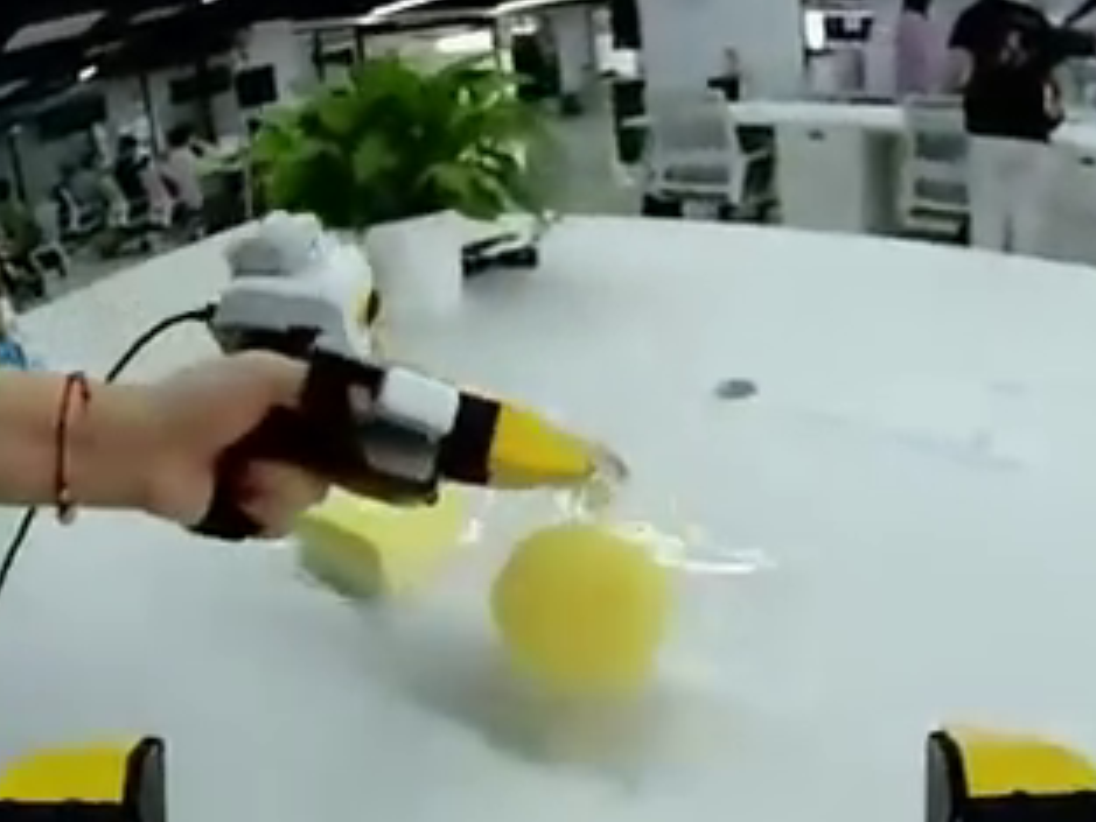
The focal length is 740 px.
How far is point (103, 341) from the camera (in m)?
1.073
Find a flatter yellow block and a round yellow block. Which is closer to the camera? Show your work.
Flatter yellow block: pixel (365, 547), depth ≈ 42.0 cm
Round yellow block: pixel (583, 592), depth ≈ 31.6 cm
Comparison: 31.6 < 42.0
Answer: round yellow block
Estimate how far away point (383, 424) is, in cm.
30.7
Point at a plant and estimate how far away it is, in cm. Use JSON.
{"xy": [411, 138], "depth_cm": 77.2}
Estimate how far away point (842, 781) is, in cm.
27.0
